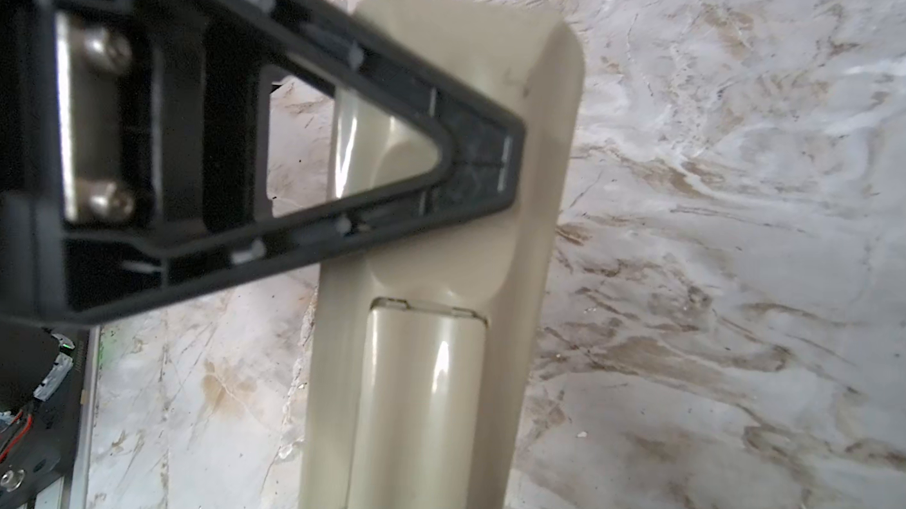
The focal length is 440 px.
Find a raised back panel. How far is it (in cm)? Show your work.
Location: (415, 417)
Edge pixels: (353, 451), (469, 465)
Size in the image = √((469 − 353)² + (465 − 451)²) = 117 px
Real size ≈ 2.3 cm
Distance = focal length × real size ÷ size in the image = 440 × 2.3 ÷ 117 = 8.6 cm
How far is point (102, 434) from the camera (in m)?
0.304
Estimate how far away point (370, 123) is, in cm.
8.4
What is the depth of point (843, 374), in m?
0.161
